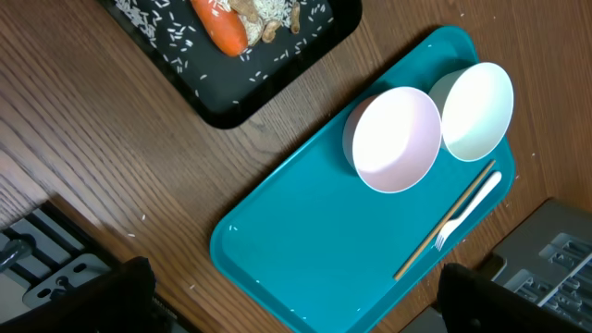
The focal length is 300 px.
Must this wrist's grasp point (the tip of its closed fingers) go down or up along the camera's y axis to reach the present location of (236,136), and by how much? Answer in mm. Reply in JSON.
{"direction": "up", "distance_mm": 66}

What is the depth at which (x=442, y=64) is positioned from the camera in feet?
1.248

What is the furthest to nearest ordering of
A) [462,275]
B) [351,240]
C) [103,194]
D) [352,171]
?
[351,240], [352,171], [103,194], [462,275]

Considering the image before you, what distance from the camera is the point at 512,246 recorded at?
0.529 m

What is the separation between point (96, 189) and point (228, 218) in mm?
129

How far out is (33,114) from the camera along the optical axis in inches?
9.82

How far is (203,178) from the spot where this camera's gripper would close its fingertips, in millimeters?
242

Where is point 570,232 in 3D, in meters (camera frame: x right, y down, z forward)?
(0.460, 0.110, 0.500)

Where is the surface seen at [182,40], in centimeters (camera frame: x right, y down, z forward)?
(-10.3, -11.5, 27.1)

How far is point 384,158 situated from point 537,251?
0.358 meters

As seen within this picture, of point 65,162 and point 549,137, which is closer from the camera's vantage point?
point 65,162

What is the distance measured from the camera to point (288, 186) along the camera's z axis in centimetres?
35.2

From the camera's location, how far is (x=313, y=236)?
15.16 inches

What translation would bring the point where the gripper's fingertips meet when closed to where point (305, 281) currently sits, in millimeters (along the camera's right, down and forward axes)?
(13, 119, 306)

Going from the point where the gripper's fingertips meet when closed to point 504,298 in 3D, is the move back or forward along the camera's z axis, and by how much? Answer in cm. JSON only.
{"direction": "back", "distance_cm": 2.7}

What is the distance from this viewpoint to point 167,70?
27.3 cm

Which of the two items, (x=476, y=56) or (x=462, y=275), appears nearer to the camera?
(x=462, y=275)

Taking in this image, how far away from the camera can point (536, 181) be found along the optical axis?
1.742 ft

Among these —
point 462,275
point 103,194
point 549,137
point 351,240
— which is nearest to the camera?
point 462,275

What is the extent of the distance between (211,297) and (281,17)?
0.323 meters

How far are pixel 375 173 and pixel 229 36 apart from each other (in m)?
0.225

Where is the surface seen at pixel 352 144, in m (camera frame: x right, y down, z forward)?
(0.059, -0.024, 0.314)

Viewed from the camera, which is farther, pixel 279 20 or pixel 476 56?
pixel 476 56

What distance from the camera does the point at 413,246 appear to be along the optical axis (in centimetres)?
45.9

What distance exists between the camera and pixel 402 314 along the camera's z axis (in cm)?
50.0

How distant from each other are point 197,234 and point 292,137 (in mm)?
151

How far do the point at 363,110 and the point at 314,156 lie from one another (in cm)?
7.9
